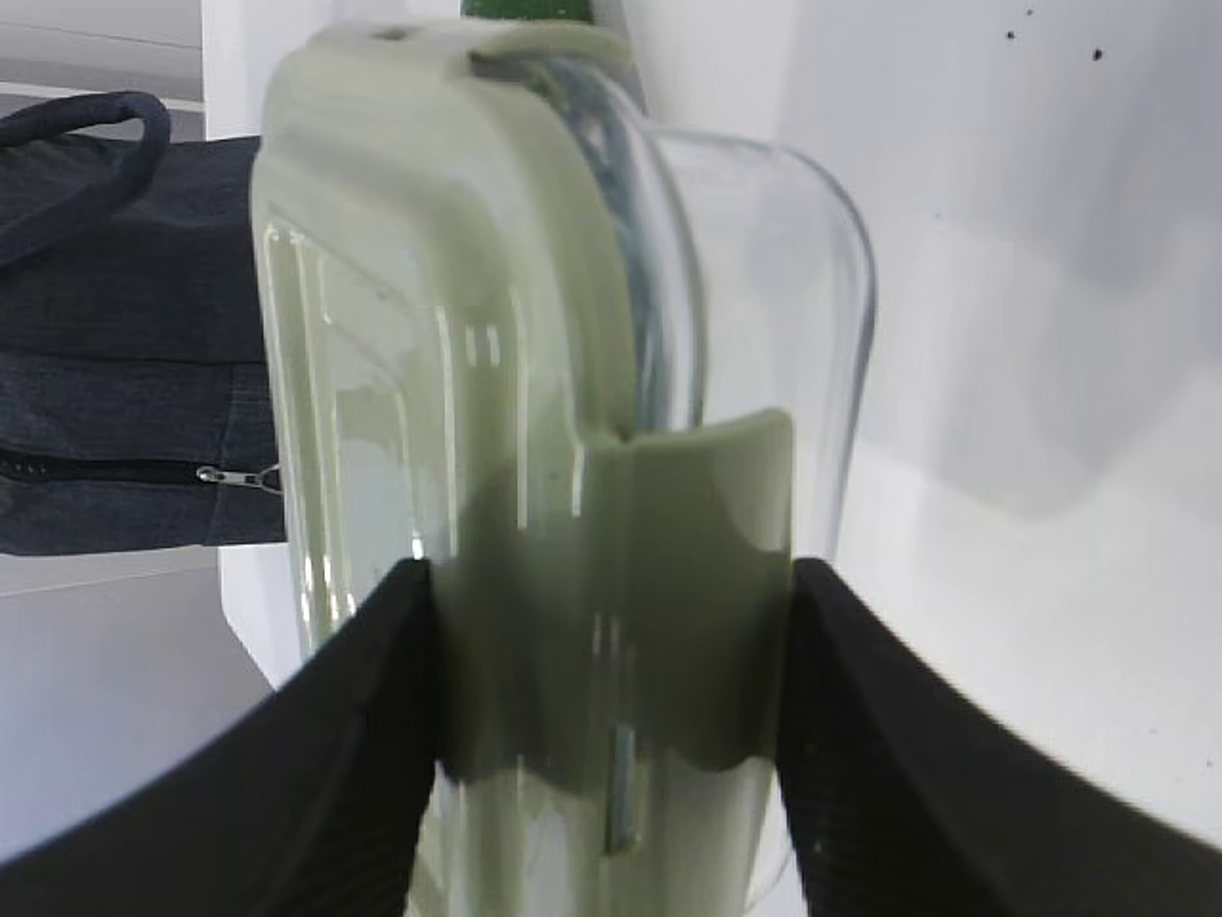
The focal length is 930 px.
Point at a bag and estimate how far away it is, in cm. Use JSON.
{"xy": [134, 363], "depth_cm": 37.5}
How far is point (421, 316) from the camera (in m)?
0.10
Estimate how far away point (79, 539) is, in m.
0.40
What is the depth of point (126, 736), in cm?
140.1
